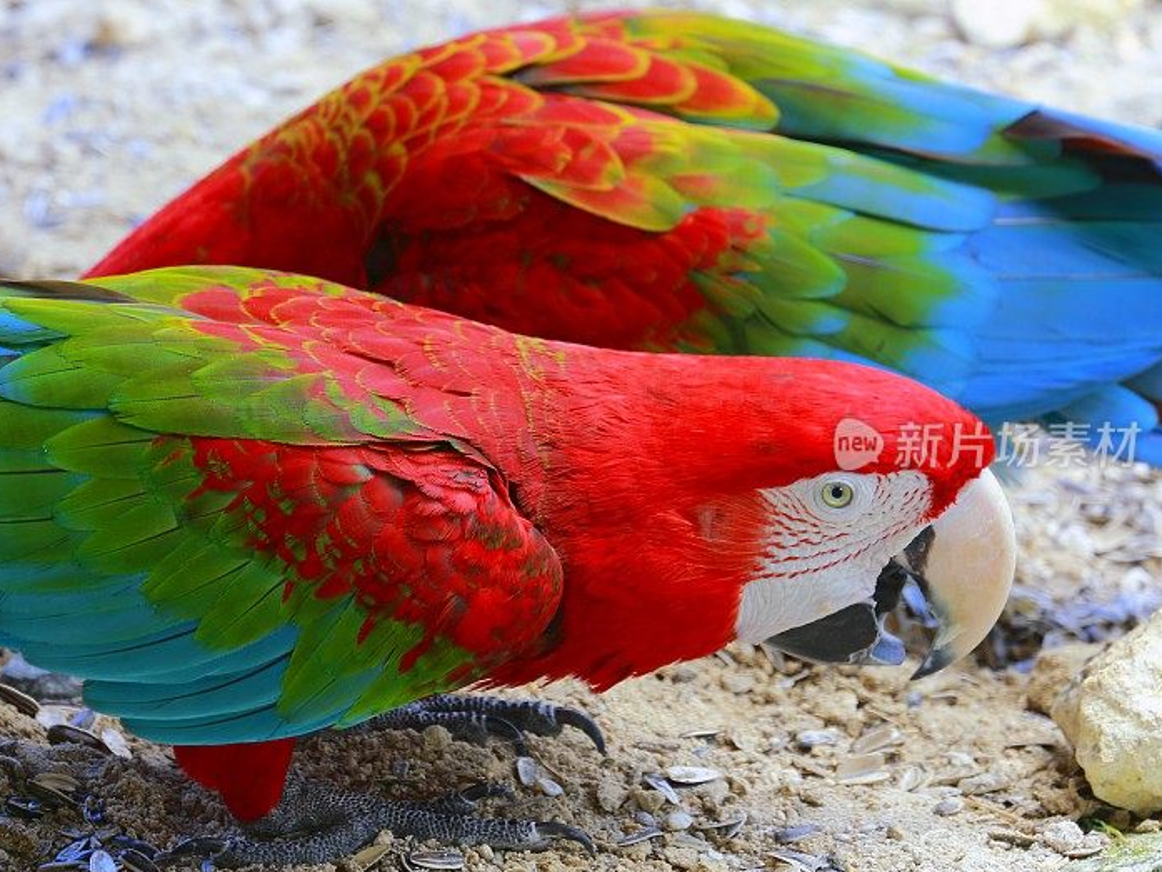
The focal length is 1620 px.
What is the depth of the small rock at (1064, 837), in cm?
277.9
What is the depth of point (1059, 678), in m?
3.363
